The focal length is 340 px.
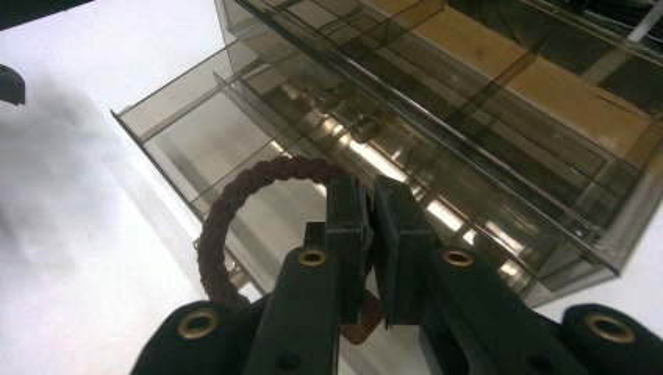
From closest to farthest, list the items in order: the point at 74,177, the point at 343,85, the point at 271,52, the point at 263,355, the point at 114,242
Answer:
the point at 263,355
the point at 343,85
the point at 271,52
the point at 114,242
the point at 74,177

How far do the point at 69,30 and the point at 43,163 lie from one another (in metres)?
0.160

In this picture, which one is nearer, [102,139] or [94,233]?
[94,233]

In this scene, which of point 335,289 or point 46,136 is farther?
point 46,136

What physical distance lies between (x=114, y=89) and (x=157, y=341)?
298mm

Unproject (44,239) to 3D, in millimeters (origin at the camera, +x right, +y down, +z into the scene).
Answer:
(-182, 34, 214)

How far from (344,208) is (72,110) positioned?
0.289 metres

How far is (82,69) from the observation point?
29.6 cm

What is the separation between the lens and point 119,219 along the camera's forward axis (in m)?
0.223

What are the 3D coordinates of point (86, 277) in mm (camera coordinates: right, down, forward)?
(-147, 54, 203)

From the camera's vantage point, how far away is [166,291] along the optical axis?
0.655 feet

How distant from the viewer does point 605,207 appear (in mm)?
121

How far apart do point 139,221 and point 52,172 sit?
0.082m

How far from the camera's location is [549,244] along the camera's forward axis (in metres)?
0.123

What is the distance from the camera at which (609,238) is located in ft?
0.374

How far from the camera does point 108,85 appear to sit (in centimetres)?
28.7

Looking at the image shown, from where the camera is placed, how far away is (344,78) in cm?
15.8

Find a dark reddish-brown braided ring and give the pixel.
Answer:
(236,213)
